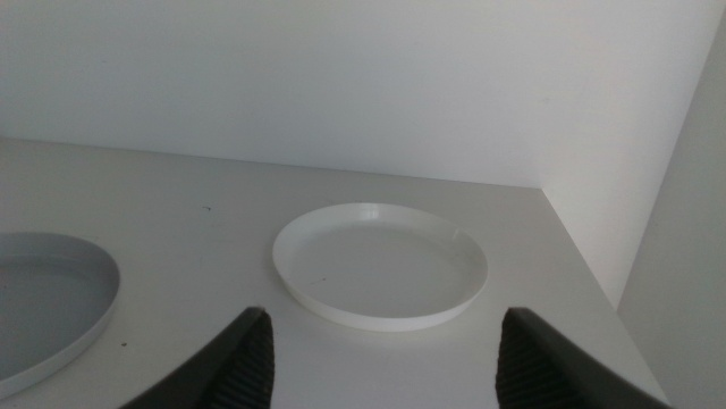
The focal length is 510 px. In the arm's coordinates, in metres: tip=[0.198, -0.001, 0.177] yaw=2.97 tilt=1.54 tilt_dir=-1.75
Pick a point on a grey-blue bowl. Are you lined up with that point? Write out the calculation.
Grey-blue bowl: pixel (40, 301)
Spot straight below the gripper: below the image
Offset right in the image ≈ -0.237 m
Offset up in the image ≈ 0.223 m
Image right, in the arm's axes = (cos(yaw), sin(yaw)) = (cos(2.97), sin(2.97)) = (-0.985, 0.171)
Image up, in the arm's axes = (-sin(yaw), cos(yaw)) = (-0.171, -0.985)
Move = offset right · image right + offset up · image up = -0.237 · (-0.985, 0.171) + 0.223 · (-0.171, -0.985) = (0.195, -0.260) m
New position = tip + move = (0.198, -0.001) + (0.195, -0.260) = (0.393, -0.261) m
Distance to move = √(0.195² + (-0.260)²) = 0.325 m
Lined up (within 0.02 m)? 0.325 ≥ 0.02, so no
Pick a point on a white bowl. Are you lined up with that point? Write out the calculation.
White bowl: pixel (380, 265)
Spot straight below the gripper: below the image
Offset right in the image ≈ 0.016 m
Offset up in the image ≈ 0.308 m
Image right, in the arm's axes = (cos(yaw), sin(yaw)) = (cos(2.97), sin(2.97)) = (-0.985, 0.171)
Image up, in the arm's axes = (-sin(yaw), cos(yaw)) = (-0.171, -0.985)
Move = offset right · image right + offset up · image up = 0.016 · (-0.985, 0.171) + 0.308 · (-0.171, -0.985) = (-0.068, -0.301) m
New position = tip + move = (0.198, -0.001) + (-0.068, -0.301) = (0.130, -0.302) m
Distance to move = √((-0.068)² + (-0.301)²) = 0.309 m
Lined up (within 0.02 m)? 0.309 ≥ 0.02, so no
